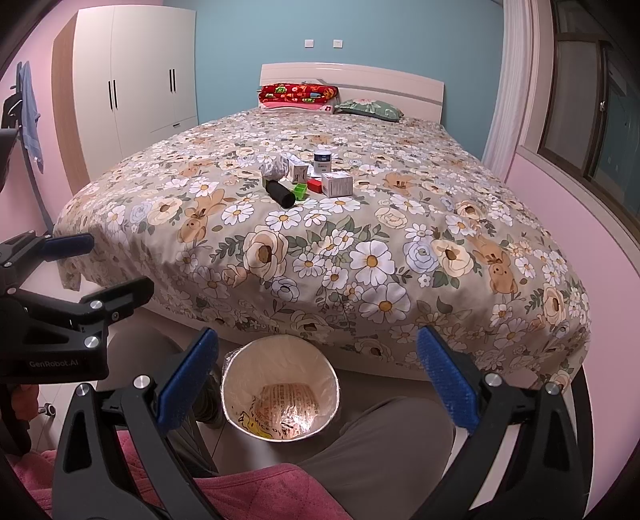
- Depth reading at the surface at column 171, row 364?
- 8 cm.
- What's the depth of the surface at column 218, row 415 in this frame?
- 57 cm.
- Distance from camera: which is greater, the surface at column 171, row 246 or the surface at column 338, row 165?
- The surface at column 338, row 165.
- Which of the surface at column 164, row 274 and the surface at column 375, row 192 is at the greater distance from the camera?
- The surface at column 375, row 192.
- What's the camera's distance to the surface at column 177, row 213?
- 46 cm.
